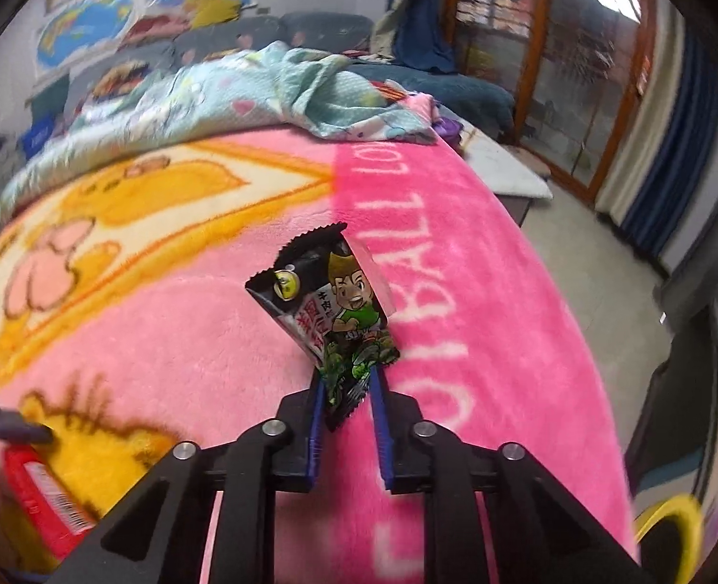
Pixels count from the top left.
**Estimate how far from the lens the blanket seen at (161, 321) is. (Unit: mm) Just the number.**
136

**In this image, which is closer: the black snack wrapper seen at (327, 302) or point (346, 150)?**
black snack wrapper seen at (327, 302)

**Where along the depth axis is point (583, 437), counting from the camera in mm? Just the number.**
106

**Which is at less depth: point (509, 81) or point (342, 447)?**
point (342, 447)

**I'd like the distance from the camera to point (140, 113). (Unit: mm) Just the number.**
283

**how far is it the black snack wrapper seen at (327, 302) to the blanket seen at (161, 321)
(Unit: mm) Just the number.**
103

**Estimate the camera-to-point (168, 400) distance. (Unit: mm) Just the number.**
109

